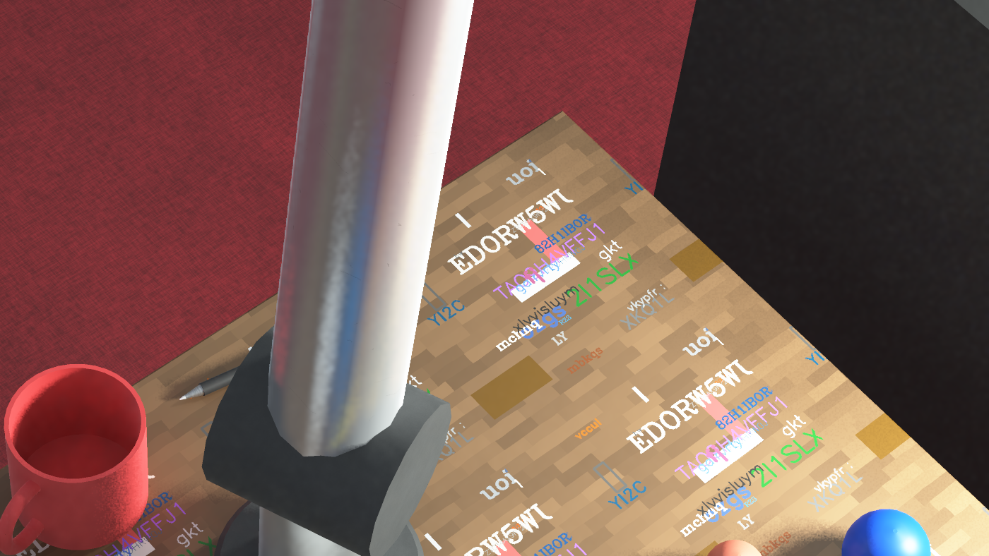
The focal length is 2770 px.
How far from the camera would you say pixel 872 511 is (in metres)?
1.770

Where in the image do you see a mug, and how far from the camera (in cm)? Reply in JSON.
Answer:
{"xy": [74, 443], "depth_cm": 179.8}

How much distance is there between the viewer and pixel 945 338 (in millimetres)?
2029

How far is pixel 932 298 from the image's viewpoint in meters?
2.015

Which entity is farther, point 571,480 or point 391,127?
point 571,480

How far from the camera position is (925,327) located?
6.698 feet

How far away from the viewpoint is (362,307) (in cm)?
145.8

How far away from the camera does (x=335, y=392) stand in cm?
151.2

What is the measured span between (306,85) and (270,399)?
0.823 ft

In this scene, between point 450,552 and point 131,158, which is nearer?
point 450,552

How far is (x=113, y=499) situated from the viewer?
1.722 m

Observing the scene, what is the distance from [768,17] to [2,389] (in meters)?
0.938

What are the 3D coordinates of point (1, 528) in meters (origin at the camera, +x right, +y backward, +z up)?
(-0.301, -1.692, -0.154)

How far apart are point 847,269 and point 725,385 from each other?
0.251m

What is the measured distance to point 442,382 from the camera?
6.083 ft

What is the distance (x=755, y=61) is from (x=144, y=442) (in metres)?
0.578

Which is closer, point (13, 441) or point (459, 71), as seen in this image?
point (459, 71)

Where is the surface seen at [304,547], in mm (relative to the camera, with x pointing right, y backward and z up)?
(-112, -1634, -159)
